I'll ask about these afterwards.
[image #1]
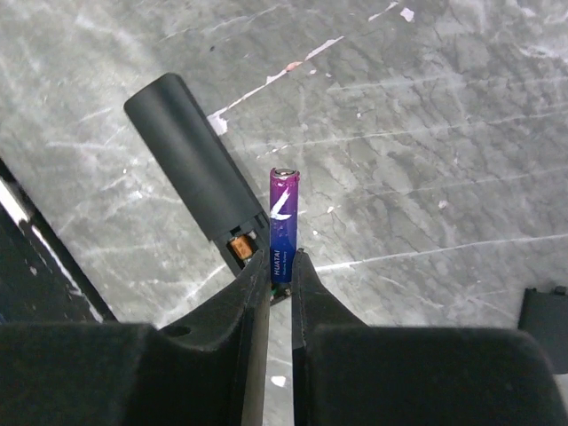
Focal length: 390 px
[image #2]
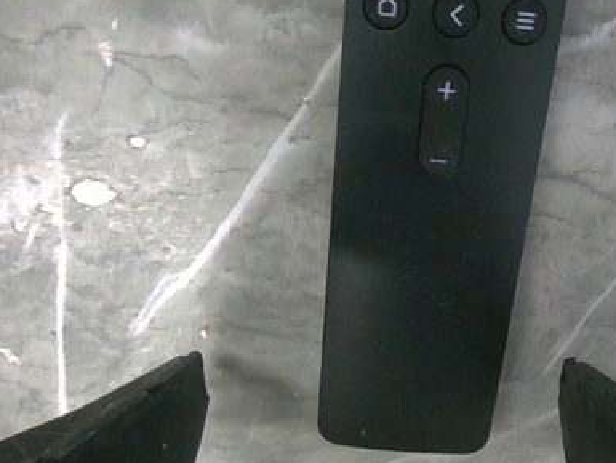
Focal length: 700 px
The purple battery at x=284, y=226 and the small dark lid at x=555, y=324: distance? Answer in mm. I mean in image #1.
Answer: Around 210 millimeters
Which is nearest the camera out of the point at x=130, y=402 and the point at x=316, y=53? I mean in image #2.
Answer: The point at x=130, y=402
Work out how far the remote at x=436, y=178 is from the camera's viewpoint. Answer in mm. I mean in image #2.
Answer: Around 129 millimeters
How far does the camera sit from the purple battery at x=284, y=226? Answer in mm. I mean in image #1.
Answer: Around 139 millimeters
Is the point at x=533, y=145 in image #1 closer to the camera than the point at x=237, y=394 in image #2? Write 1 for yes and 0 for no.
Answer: 0
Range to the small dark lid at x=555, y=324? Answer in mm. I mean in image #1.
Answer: Around 238 millimeters
